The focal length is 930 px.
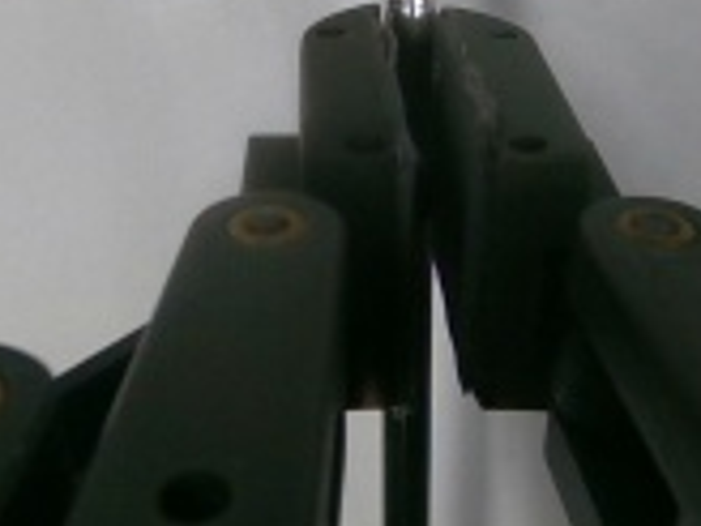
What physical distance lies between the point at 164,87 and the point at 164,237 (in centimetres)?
2.4

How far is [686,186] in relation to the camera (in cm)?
13.2

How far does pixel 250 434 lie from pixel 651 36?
0.09m

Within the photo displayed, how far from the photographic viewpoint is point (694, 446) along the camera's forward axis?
0.06m

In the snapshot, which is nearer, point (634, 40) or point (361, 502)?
point (634, 40)

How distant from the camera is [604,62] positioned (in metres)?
0.13

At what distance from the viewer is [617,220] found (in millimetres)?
81

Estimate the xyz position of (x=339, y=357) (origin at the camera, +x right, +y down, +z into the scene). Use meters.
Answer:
(-0.001, 0.007, 0.071)

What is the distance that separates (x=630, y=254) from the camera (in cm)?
7.7

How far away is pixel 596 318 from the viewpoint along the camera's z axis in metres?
0.08

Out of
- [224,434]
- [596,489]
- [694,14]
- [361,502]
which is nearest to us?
[224,434]

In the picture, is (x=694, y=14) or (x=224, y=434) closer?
(x=224, y=434)

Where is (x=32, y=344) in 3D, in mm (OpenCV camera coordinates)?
(-53, 13, 156)

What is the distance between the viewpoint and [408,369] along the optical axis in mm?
95

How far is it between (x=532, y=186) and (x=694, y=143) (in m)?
0.06

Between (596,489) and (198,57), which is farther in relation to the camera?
(198,57)

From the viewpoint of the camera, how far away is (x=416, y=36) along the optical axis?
11.2cm

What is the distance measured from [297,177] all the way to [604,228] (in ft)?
0.10

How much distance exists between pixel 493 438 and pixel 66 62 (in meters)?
0.09

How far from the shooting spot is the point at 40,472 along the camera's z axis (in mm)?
62

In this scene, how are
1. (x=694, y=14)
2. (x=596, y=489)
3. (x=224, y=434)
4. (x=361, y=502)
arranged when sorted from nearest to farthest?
(x=224, y=434) → (x=596, y=489) → (x=694, y=14) → (x=361, y=502)

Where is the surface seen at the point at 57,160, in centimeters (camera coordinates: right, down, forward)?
(-4.7, -1.7, 14.7)
